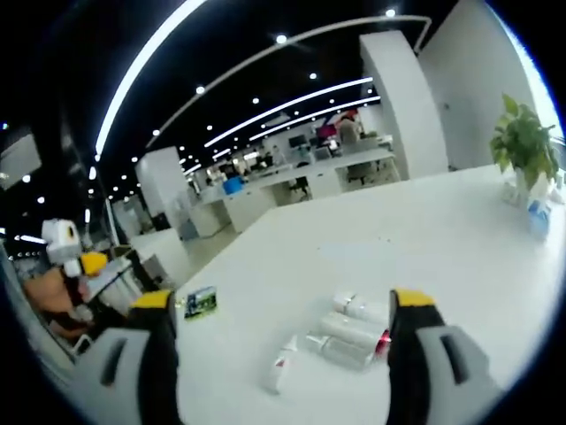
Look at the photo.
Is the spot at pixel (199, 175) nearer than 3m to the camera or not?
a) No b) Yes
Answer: a)
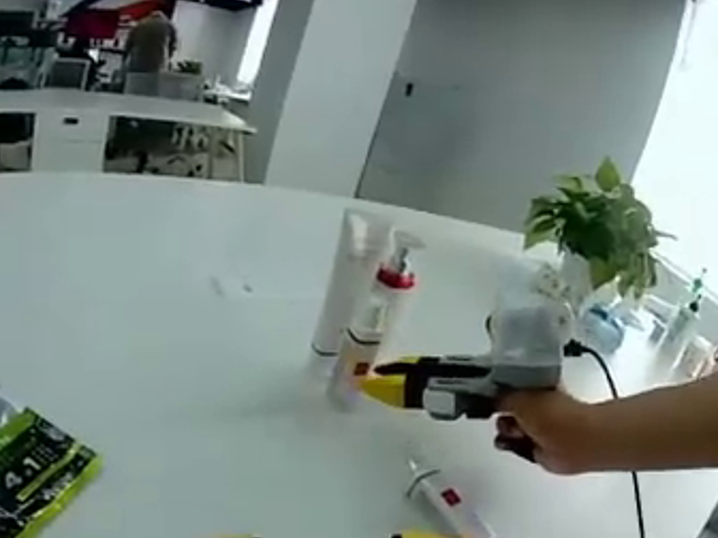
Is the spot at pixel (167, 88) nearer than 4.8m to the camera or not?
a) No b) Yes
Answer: b)
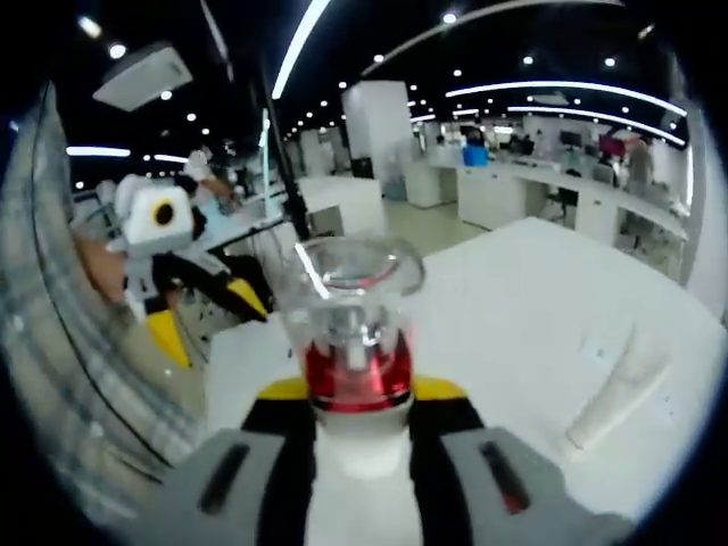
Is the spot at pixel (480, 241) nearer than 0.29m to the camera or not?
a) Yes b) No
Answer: b)
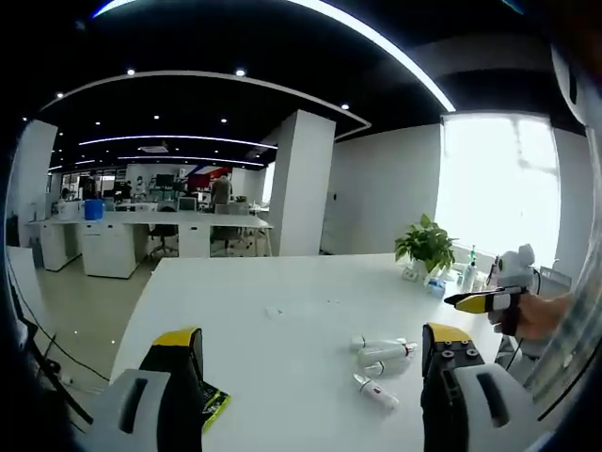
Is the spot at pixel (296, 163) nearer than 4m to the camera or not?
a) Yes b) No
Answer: a)
